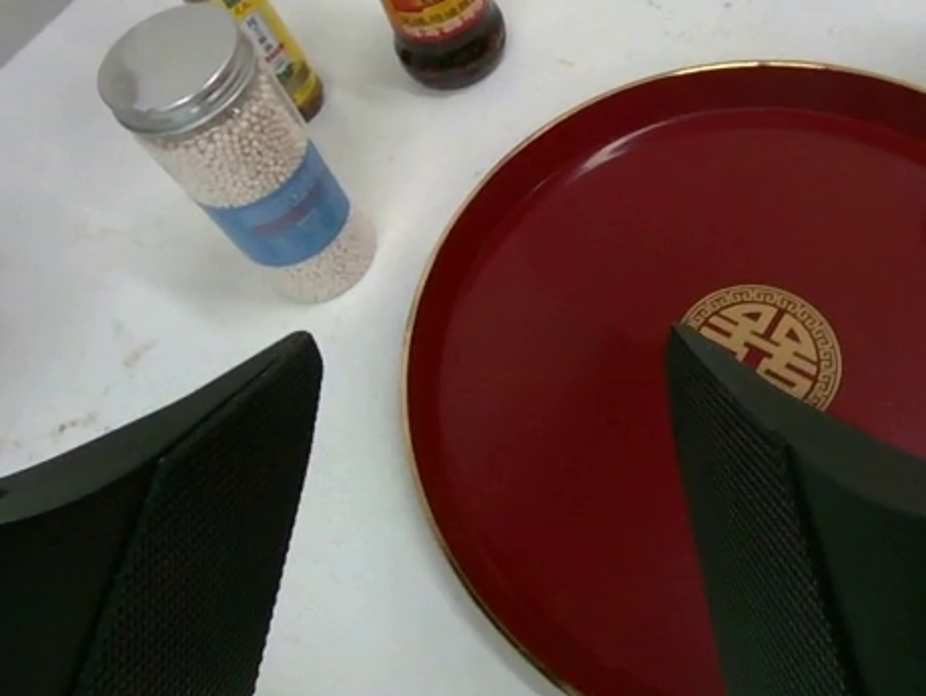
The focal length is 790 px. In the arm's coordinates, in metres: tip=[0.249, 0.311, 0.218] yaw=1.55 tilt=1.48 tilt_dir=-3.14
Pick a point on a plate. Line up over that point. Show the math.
Plate: at (774, 215)
Going straight down, the gripper lands at: (613, 573)
Gap right in the picture ≈ 0.089 m
Gap up in the picture ≈ 0.156 m
Picture right, in the arm's axes = (cos(yaw), sin(yaw)) = (cos(1.55), sin(1.55)) = (0.021, 1.000)
Picture up, in the arm's axes = (-sin(yaw), cos(yaw)) = (-1.000, 0.021)
Move = gap right * picture right + gap up * picture up = 0.089 * (0.021, 1.000) + 0.156 * (-1.000, 0.021) = (-0.154, 0.092) m
Target = tip + move = (0.249, 0.311) + (-0.154, 0.092) = (0.095, 0.403) m
Distance to move = sqrt((-0.154)^2 + 0.092^2) = 0.179 m
Lined up before moving (within 0.02 m)? 0.179 >= 0.02, so no
